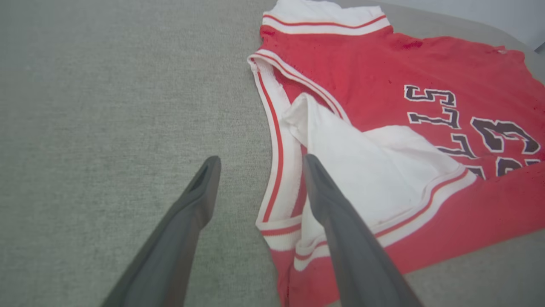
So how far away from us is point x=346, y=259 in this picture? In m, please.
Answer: 0.060 m.
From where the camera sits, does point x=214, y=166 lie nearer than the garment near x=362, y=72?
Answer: Yes.
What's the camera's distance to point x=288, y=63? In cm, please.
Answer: 20.4 cm.
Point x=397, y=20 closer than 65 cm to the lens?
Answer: Yes.
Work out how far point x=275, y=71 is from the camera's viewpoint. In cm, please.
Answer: 20.1 cm.
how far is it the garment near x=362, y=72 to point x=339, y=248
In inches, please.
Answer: 8.2 in.
